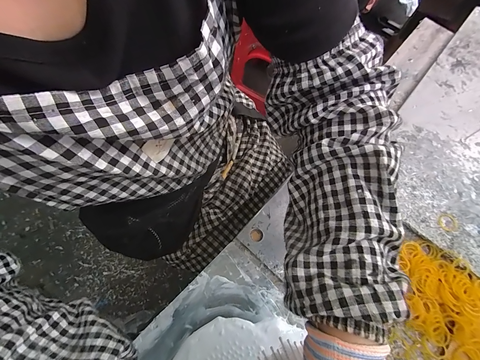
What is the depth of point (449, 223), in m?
0.372
